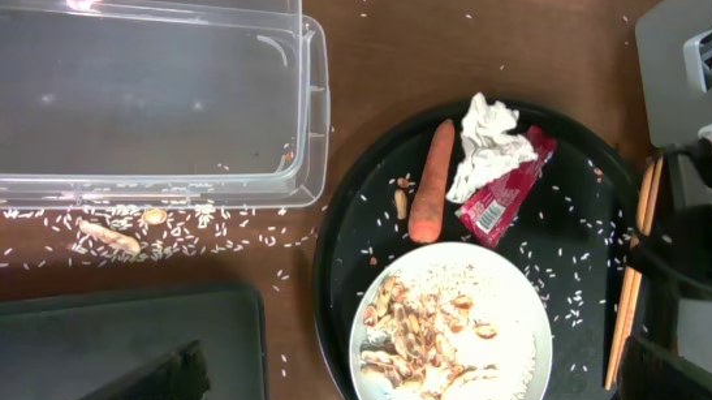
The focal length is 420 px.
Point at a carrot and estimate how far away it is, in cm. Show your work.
Position in the image: (430, 200)
Edge pixels: (422, 243), (439, 127)
Span in the image = sqrt((439 - 422)^2 + (243 - 127)^2) = 117 px
True span: about 11.6 cm
Distance = focal length * true span / span in the image = 420 * 11.6 / 117 = 41.6 cm
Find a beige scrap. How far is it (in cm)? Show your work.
Position in the image: (123, 242)
Edge pixels: (80, 226), (139, 249)
Span in the image = sqrt((139 - 80)^2 + (249 - 226)^2) = 63 px
True span: about 5.1 cm
Distance = focal length * true span / span in the image = 420 * 5.1 / 63 = 34.0 cm
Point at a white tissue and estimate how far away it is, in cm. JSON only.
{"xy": [496, 150], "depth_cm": 40.9}
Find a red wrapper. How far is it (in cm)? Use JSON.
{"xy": [487, 213], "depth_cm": 41.5}
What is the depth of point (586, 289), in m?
0.432
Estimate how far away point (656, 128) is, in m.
0.478
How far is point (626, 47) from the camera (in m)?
0.504
